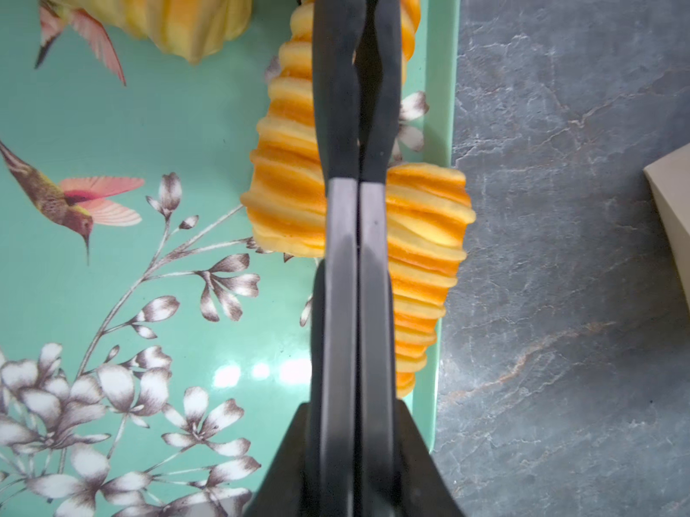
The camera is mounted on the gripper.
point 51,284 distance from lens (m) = 0.162
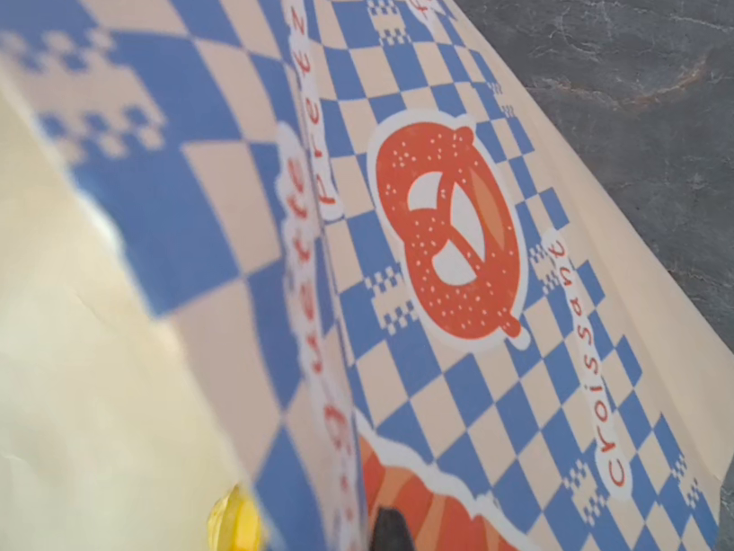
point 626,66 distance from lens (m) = 0.421
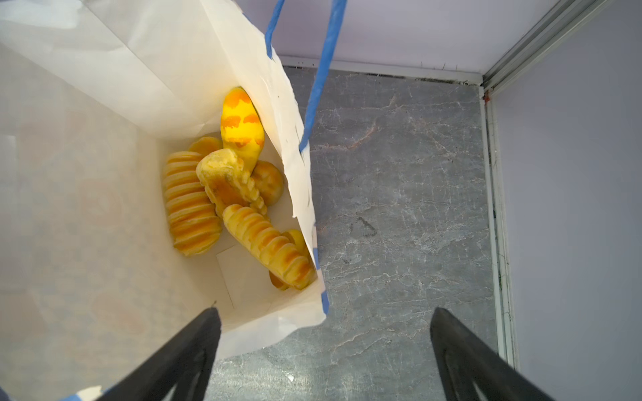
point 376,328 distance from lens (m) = 0.376
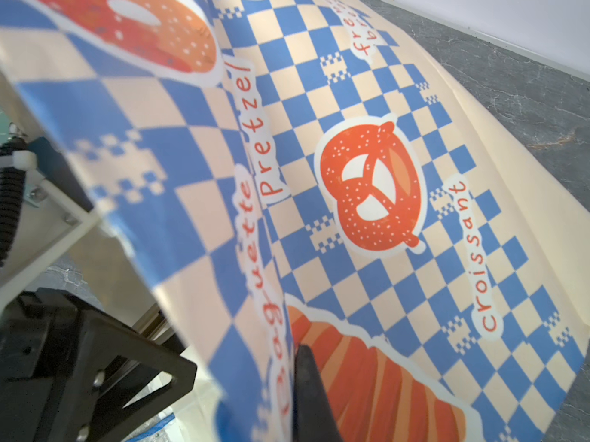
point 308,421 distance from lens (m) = 0.067
